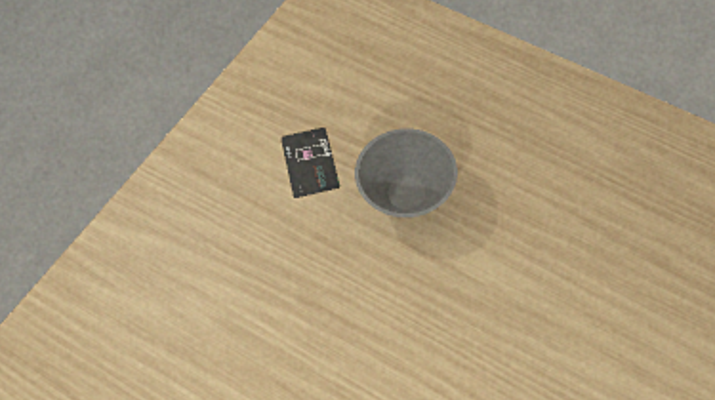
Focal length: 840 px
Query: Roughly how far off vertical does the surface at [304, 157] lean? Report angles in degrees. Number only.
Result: 90
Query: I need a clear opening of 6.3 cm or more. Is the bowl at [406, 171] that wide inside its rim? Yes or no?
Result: Yes.
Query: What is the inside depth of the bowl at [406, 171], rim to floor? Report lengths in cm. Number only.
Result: 4.8
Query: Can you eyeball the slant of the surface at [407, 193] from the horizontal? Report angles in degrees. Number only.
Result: 0
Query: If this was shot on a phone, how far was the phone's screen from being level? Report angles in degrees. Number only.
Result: 29
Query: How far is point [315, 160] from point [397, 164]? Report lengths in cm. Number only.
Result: 9.9
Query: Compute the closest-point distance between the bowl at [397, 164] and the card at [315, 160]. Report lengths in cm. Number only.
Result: 4.4
